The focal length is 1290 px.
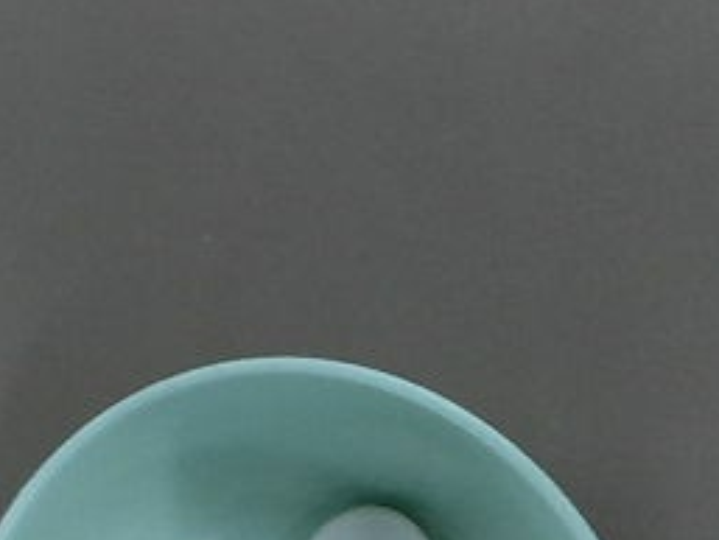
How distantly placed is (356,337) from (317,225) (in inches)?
1.10

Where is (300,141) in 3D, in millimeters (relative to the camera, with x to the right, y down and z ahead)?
(-14, -31, 307)

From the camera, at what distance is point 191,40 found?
314 mm

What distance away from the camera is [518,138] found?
0.975 feet

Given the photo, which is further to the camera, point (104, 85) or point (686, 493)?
point (104, 85)

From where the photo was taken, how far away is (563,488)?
290mm

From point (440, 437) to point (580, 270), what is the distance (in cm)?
6.4

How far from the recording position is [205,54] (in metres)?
0.313

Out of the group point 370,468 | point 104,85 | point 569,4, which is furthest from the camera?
point 104,85

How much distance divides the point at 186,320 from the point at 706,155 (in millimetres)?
126

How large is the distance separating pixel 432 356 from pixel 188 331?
59 mm

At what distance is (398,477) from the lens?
273 millimetres

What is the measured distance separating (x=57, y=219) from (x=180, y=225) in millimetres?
32

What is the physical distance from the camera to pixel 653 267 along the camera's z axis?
290mm

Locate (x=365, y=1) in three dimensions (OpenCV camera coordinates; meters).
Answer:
(0.001, -0.064, 0.306)

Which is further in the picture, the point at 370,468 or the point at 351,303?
the point at 351,303

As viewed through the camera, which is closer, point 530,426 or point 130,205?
point 530,426

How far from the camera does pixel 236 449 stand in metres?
0.271

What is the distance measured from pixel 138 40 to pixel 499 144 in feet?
0.306

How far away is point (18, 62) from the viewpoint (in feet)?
1.057

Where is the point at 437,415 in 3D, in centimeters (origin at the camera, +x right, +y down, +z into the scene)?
(1.4, 2.7, 24.2)

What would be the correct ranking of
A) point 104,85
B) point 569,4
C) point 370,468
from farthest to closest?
point 104,85
point 569,4
point 370,468

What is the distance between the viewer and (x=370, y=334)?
301mm
